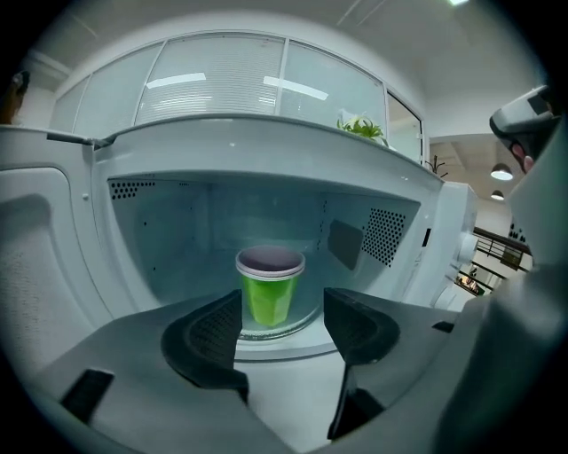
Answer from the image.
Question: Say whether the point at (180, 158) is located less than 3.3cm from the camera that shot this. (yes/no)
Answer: no

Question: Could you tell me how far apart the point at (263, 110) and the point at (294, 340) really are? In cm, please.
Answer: That's roughly 119.4cm.

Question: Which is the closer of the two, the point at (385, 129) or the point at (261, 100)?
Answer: It looks like the point at (261, 100) is nearer.

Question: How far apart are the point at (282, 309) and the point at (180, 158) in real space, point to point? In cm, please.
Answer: That's roughly 17.3cm.

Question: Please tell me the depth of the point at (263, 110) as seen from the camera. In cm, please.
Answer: 79.4cm or so.

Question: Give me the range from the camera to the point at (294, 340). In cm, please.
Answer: 15.5cm or so.

